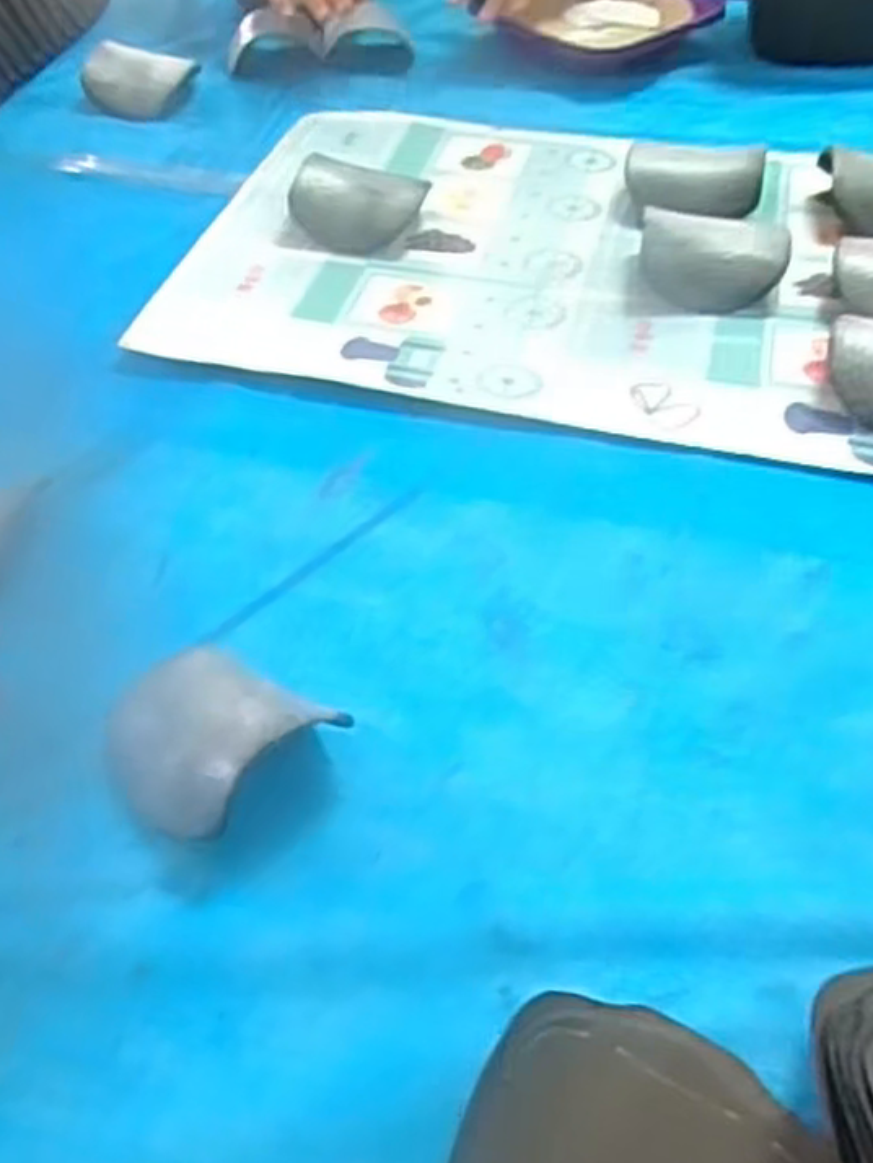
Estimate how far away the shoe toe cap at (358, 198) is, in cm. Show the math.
Edges: (288, 190), (416, 222)
Real size ≈ 9.4 cm
Apparent size = √((416 - 288)² + (222 - 190)²) = 132 px
Focal length ≈ 1140 px
Depth = focal length × real size / apparent size = 1140 × 9.4 / 132 = 81.2 cm
